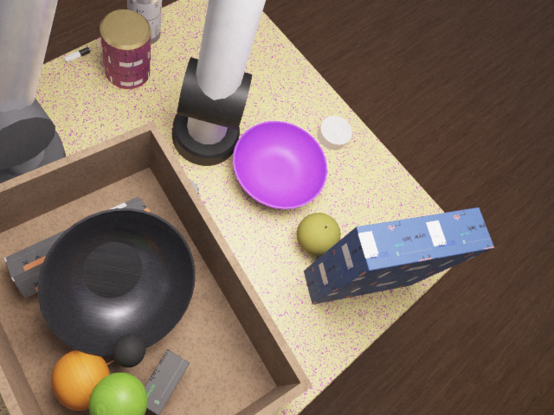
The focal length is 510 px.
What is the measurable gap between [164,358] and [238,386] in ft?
0.401

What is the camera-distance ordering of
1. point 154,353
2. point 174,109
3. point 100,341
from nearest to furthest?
point 100,341 < point 154,353 < point 174,109

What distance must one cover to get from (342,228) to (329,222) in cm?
7.6

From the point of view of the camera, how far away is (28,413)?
0.545 meters

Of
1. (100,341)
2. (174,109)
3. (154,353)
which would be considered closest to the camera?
(100,341)

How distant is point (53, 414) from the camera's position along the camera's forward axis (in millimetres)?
627

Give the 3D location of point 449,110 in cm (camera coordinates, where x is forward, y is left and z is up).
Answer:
(187.8, -62.7, 35.5)

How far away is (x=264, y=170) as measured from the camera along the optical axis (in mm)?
826

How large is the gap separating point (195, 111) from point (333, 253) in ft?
0.880

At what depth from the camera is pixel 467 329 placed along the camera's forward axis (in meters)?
1.575

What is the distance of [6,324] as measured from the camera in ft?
2.133

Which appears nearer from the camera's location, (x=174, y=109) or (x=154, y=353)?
(x=154, y=353)

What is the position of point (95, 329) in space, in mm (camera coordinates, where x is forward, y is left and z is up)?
(643, 235, -159)

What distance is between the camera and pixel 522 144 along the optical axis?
1.901 meters

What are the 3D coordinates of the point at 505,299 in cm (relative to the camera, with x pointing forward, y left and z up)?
(164.7, -72.5, -29.2)

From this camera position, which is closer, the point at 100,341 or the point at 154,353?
the point at 100,341

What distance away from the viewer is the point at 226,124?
706 mm

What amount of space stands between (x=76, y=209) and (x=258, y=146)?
0.302 meters

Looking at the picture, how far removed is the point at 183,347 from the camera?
0.696 meters

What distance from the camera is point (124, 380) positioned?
565mm

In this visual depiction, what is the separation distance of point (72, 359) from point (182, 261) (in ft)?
0.585

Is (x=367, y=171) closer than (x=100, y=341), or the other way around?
(x=100, y=341)

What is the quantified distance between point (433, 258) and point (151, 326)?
1.209 feet
